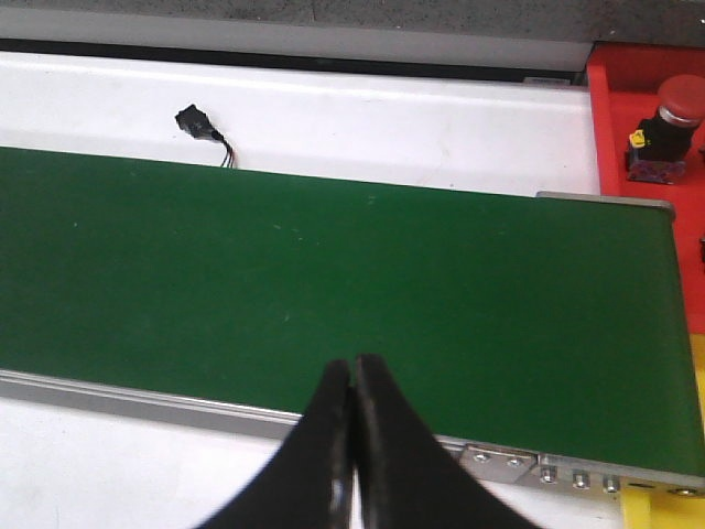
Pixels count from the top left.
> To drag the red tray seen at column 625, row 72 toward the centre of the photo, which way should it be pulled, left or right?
left
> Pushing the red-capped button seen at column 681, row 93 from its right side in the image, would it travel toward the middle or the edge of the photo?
the middle
